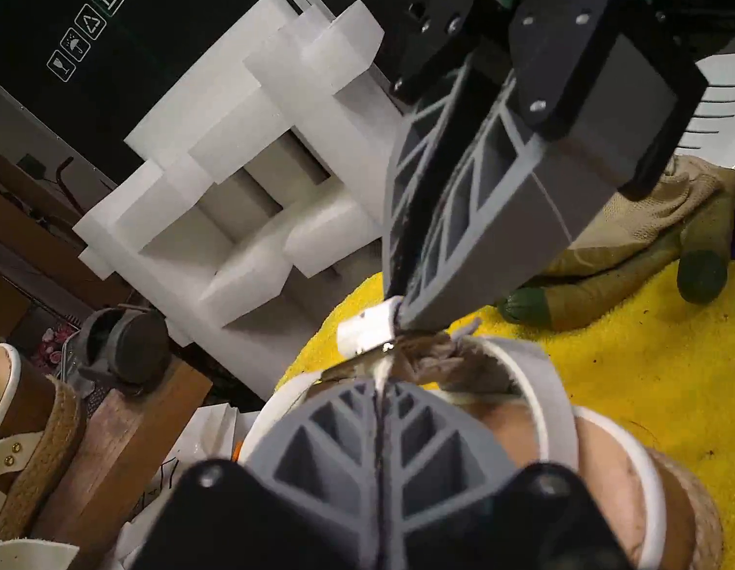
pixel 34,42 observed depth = 1071 millimeters
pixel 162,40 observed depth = 1042 millimeters
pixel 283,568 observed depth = 62 millimeters
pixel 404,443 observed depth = 92 millimeters
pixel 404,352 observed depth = 122 millimeters
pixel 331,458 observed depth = 88 millimeters
